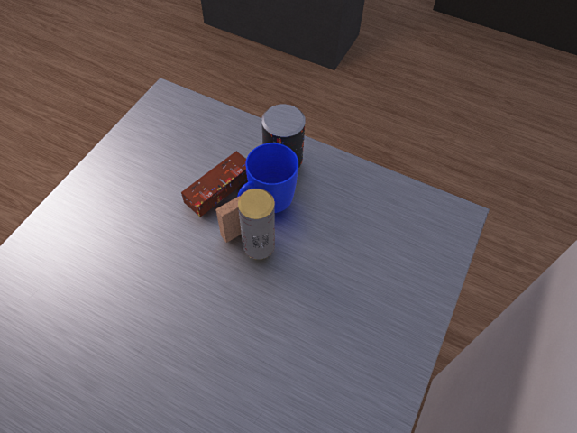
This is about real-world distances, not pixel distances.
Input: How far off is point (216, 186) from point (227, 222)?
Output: About 95 millimetres
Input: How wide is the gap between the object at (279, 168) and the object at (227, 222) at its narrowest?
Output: About 6 millimetres
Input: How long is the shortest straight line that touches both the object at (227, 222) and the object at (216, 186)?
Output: About 52 millimetres
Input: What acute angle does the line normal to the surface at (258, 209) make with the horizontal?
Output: About 89°
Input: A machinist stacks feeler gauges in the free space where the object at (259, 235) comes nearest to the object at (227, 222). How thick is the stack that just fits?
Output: About 10 millimetres
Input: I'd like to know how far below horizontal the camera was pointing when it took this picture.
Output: About 58°
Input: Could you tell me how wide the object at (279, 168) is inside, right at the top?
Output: About 81 millimetres
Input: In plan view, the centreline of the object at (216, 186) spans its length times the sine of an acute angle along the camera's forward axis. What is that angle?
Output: About 46°
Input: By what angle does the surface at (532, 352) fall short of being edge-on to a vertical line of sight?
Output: About 0°
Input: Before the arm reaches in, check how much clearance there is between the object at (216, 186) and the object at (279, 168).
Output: About 17 millimetres
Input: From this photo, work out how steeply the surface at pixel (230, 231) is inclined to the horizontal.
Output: About 90°
